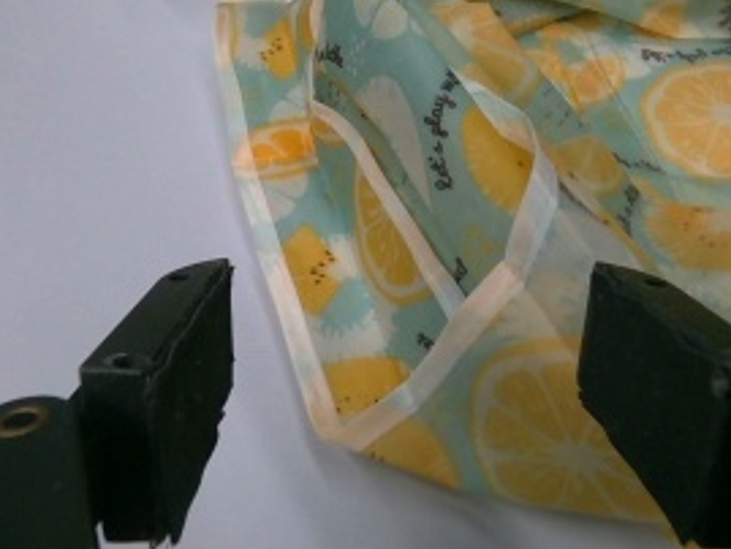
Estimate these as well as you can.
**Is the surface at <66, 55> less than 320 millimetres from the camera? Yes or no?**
yes

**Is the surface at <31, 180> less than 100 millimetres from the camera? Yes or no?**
no

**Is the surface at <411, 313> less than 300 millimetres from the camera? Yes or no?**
yes

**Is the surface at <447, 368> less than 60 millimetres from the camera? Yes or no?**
no

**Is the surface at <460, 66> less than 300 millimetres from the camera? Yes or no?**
yes

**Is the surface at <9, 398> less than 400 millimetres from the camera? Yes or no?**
yes

